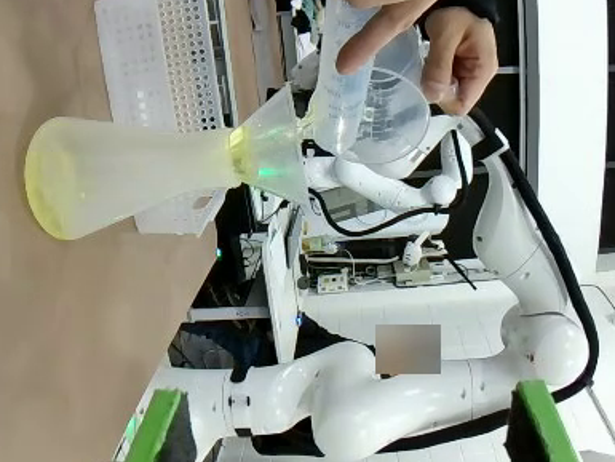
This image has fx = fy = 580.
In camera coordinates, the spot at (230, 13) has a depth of 1.708m.
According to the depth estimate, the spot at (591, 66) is 4.030m from the camera.
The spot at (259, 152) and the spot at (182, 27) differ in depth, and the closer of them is the spot at (259, 152).
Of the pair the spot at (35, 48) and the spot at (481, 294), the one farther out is the spot at (481, 294).
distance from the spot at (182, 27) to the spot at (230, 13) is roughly 1.170m
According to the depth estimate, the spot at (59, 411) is 0.437m from the camera.
